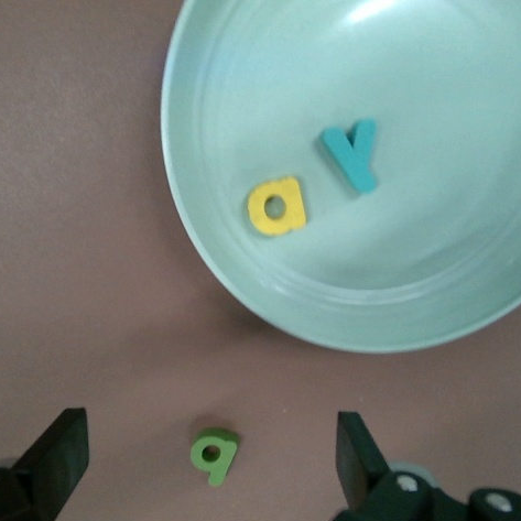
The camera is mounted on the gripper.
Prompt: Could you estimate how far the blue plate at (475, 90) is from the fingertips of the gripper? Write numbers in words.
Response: One hundred eighty-two millimetres

